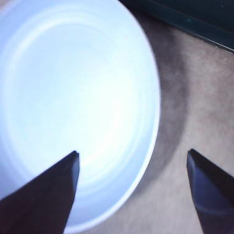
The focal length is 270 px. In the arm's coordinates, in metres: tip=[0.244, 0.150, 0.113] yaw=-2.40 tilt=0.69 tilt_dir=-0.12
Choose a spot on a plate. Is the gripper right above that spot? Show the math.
Plate: pixel (62, 101)
Going straight down, the gripper lands at: (187, 148)
Error right in the image ≈ -0.113 m
Error up in the image ≈ 0.038 m
Image right, in the arm's axes = (cos(yaw), sin(yaw)) = (cos(-2.40), sin(-2.40)) = (-0.737, -0.675)
Image up, in the arm's axes = (-sin(yaw), cos(yaw)) = (0.675, -0.737)
Move = error right * image right + error up * image up = -0.113 * (-0.737, -0.675) + 0.038 * (0.675, -0.737) = (0.109, 0.048) m
Goal = tip + move = (0.244, 0.150) + (0.109, 0.048) = (0.353, 0.198) m
Length of the move = sqrt(0.109^2 + 0.048^2) = 0.119 m
Lined up (within 0.02 m)? 0.119 >= 0.02, so no
